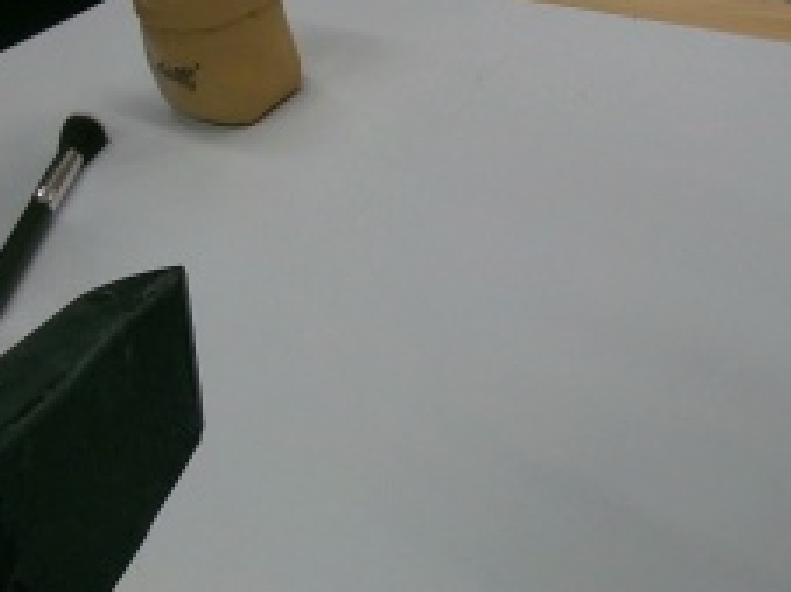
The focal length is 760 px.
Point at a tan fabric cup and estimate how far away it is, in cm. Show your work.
Location: (218, 33)
Endpoints: (147, 56), (284, 14)
Apparent span = √((284 - 147)² + (56 - 14)²) = 143 px
Real span ≈ 7.7 cm
Depth = focal length · real span / apparent span = 760 · 7.7 / 143 = 40.9 cm
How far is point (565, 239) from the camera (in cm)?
31.5
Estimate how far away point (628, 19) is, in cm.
46.1
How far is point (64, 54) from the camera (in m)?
0.528
